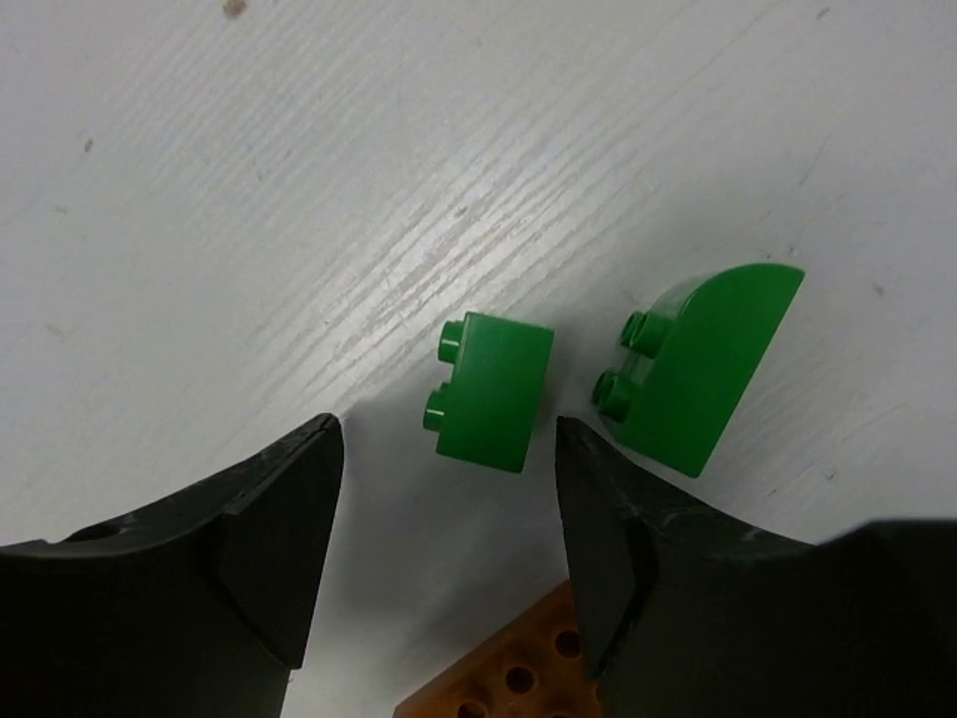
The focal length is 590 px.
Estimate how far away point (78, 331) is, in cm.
16.4
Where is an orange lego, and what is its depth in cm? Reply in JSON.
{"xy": [527, 672], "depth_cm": 15.0}
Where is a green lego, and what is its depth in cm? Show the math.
Pixel: (696, 347)
Opposite edges: (636, 451), (731, 269)
Span in the image = √((731 − 636)² + (451 − 269)²) = 205 px
Physical span ≈ 4.1 cm
Depth = focal length × physical span / span in the image = 590 × 4.1 / 205 = 11.8 cm
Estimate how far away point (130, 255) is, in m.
0.161
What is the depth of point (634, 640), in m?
0.079
